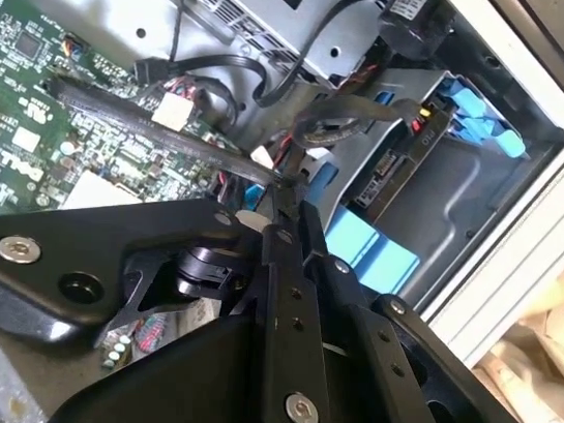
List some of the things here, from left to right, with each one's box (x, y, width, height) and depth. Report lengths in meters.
blue plastic latch: [306, 162, 32, 43], 0.219 m
blue plastic latch: [326, 206, 94, 88], 0.203 m
blue plastic latch: [375, 91, 20, 14], 0.205 m
blue plastic latch: [441, 81, 46, 37], 0.175 m
blue plastic latch: [455, 116, 41, 28], 0.211 m
blue plastic latch: [495, 129, 31, 29], 0.185 m

